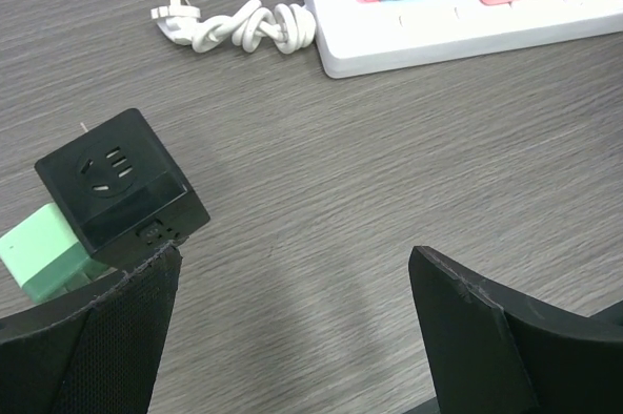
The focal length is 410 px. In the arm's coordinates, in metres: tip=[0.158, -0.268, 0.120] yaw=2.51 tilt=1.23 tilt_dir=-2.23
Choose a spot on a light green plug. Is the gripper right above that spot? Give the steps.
Light green plug: at (41, 253)
Spot straight below the gripper: (288, 296)
Gap right in the image ≈ -0.135 m
Gap up in the image ≈ 0.018 m
Image right, in the arm's axes = (cos(yaw), sin(yaw)) = (cos(2.51), sin(2.51)) = (-0.807, 0.590)
Image up, in the arm's axes = (-sin(yaw), cos(yaw)) = (-0.590, -0.807)
Move = gap right × image right + gap up × image up = -0.135 × (-0.807, 0.590) + 0.018 × (-0.590, -0.807) = (0.098, -0.094) m
New position = tip + move = (0.158, -0.268) + (0.098, -0.094) = (0.256, -0.362) m
Length of the move = √(0.098² + (-0.094)²) = 0.136 m
Lined up (within 0.02 m)? 0.136 ≥ 0.02, so no
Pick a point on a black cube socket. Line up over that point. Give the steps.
Black cube socket: at (125, 199)
Spot straight below the gripper: (288, 296)
Gap right in the image ≈ -0.082 m
Gap up in the image ≈ 0.038 m
Image right, in the arm's axes = (cos(yaw), sin(yaw)) = (cos(2.51), sin(2.51)) = (-0.807, 0.590)
Image up, in the arm's axes = (-sin(yaw), cos(yaw)) = (-0.590, -0.807)
Move = gap right × image right + gap up × image up = -0.082 × (-0.807, 0.590) + 0.038 × (-0.590, -0.807) = (0.044, -0.079) m
New position = tip + move = (0.158, -0.268) + (0.044, -0.079) = (0.202, -0.347) m
Length of the move = √(0.044² + (-0.079)²) = 0.090 m
Lined up before the move (within 0.02 m)? 0.090 ≥ 0.02, so no
